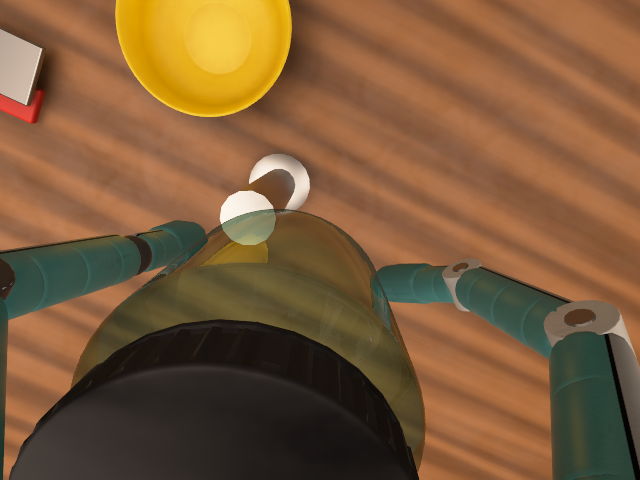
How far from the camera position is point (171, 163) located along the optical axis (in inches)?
15.82

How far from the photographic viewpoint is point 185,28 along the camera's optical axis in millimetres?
366

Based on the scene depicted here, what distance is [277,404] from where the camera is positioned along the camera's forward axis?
69 mm

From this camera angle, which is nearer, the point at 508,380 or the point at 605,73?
the point at 605,73

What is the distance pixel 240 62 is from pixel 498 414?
18.39 inches

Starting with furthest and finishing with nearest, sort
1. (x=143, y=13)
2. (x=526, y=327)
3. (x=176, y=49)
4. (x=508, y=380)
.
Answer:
(x=508, y=380) > (x=176, y=49) > (x=143, y=13) > (x=526, y=327)

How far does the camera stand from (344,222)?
415 millimetres

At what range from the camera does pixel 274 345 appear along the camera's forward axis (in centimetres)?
7.6

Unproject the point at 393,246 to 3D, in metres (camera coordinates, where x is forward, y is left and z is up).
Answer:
(0.421, -0.076, -0.007)

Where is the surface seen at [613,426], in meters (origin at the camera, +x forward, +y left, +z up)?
(0.060, -0.043, -0.027)

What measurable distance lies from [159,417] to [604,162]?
46.2 centimetres

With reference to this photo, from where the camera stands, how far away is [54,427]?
71 millimetres

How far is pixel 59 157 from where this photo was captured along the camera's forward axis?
1.316ft

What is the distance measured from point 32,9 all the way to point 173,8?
13.3 cm

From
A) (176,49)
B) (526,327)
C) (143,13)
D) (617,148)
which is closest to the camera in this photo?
(526,327)

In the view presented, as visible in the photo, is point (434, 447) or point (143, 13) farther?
point (434, 447)

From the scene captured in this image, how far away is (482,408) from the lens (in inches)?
18.37

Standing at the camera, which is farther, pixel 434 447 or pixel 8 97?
pixel 434 447

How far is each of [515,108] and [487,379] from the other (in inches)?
11.43

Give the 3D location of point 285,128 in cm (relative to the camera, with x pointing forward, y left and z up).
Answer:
(39.3, 3.3, 10.8)

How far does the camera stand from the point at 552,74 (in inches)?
14.96

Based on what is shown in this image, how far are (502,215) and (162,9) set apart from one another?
0.37 m
